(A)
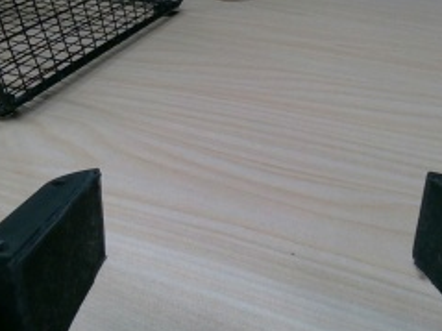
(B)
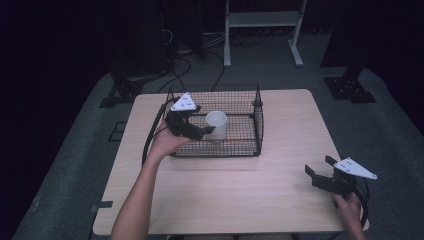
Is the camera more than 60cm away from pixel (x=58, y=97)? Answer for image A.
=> No
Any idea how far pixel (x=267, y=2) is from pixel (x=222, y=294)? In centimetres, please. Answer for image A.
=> Pixel (x=222, y=294) lies at a distance from pixel (x=267, y=2) of about 31.8cm.
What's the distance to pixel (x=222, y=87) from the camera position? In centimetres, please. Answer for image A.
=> The photo places pixel (x=222, y=87) at a depth of 26.2cm.
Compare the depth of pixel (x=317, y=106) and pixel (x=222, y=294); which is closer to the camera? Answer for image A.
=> Depth-wise, of pixel (x=317, y=106) and pixel (x=222, y=294), the nearer is pixel (x=222, y=294).
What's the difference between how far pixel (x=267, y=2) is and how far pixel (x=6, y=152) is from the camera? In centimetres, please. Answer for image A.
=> Behind pixel (x=6, y=152), at a greater camera distance, sits pixel (x=267, y=2), by 17.8cm.
